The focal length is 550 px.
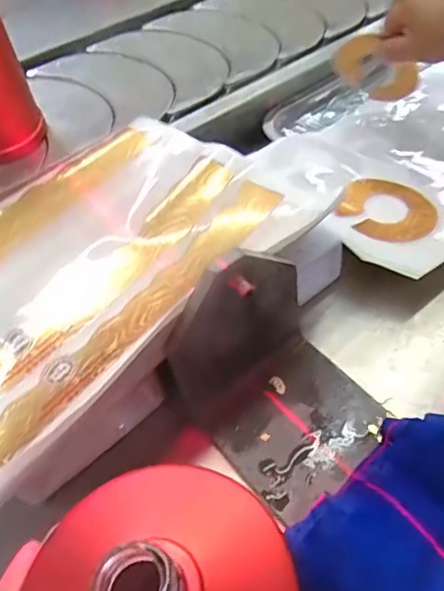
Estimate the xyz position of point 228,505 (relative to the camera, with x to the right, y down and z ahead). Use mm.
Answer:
(3, 75, 200)

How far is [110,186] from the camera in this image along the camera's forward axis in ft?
1.54

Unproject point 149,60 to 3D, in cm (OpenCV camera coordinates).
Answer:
(-8.2, -27.2, 63.1)

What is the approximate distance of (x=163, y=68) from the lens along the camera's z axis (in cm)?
62.3

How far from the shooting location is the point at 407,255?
427 millimetres

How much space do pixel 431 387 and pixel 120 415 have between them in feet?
0.72

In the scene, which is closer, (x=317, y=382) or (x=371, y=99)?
(x=317, y=382)

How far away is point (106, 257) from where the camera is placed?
16.90 inches

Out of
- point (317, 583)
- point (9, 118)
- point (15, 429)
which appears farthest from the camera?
point (9, 118)

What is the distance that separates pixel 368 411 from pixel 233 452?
0.10m

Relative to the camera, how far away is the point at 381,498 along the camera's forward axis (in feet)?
1.04

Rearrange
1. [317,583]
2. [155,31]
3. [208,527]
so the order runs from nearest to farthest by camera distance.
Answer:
[208,527]
[317,583]
[155,31]

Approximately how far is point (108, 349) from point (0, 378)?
0.07m

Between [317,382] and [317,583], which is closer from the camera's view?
[317,583]

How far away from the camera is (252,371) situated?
0.39 m

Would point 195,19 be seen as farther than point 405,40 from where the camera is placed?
Yes

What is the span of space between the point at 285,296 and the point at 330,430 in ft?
0.31

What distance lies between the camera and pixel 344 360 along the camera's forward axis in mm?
400

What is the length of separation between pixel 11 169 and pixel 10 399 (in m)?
0.29

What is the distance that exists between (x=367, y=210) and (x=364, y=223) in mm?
15

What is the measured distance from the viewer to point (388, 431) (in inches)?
13.47

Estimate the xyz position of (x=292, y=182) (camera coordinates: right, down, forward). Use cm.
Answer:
(6.4, -10.1, 47.9)

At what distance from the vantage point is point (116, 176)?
47.4 cm
